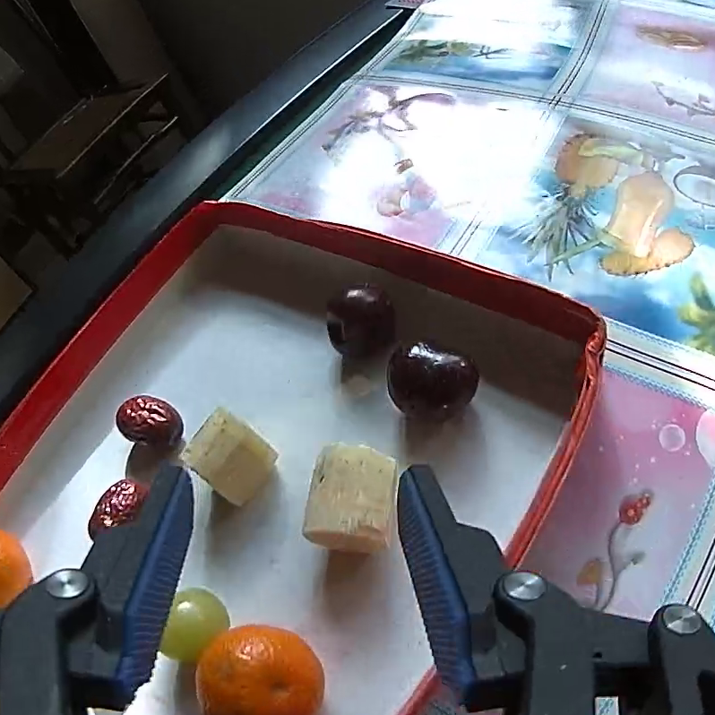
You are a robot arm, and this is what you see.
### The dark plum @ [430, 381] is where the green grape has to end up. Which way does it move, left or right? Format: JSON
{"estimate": "right"}

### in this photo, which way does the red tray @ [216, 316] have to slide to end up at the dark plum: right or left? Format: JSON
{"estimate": "right"}

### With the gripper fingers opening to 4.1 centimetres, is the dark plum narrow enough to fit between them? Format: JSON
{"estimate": true}

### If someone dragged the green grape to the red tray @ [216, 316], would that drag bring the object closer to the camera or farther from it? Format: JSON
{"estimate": "farther"}

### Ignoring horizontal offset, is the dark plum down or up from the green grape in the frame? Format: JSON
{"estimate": "up"}

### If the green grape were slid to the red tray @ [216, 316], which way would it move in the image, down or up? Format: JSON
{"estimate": "up"}

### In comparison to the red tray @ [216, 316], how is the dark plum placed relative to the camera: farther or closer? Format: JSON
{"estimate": "closer"}

